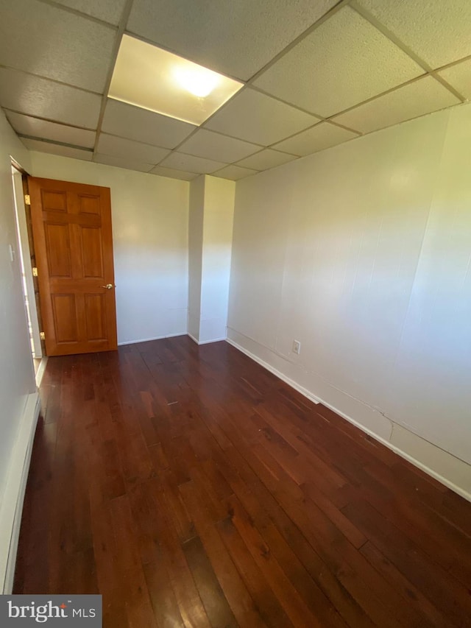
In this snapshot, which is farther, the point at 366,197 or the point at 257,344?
the point at 257,344

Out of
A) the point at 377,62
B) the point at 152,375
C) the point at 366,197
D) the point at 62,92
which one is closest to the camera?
the point at 377,62

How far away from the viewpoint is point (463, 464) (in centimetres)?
169

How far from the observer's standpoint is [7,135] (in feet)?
6.68

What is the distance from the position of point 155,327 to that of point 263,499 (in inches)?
119

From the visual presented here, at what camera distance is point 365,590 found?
119 centimetres

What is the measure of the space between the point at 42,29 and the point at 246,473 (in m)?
2.65

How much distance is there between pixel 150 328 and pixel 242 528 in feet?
10.2

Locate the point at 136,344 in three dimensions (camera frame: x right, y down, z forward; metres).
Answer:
(-1.49, 0.47, 3.82)

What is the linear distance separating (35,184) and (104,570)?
11.6 ft

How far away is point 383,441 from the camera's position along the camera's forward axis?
2113mm

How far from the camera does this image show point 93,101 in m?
1.74

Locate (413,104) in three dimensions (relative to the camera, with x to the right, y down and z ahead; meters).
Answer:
(1.11, -1.31, 1.58)

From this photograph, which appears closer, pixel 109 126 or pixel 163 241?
pixel 109 126

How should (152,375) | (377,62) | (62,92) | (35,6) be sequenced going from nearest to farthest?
(35,6) < (377,62) < (62,92) < (152,375)

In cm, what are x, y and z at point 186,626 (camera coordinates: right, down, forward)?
(-20, 129, 105)

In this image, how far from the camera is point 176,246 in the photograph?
3.94 m

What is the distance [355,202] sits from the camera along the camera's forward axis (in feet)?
7.09

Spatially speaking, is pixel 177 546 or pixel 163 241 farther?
pixel 163 241

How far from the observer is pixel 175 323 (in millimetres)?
4223

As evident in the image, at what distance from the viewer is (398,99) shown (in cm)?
154

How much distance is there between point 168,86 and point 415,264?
204 cm

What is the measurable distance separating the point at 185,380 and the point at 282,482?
1.52 m
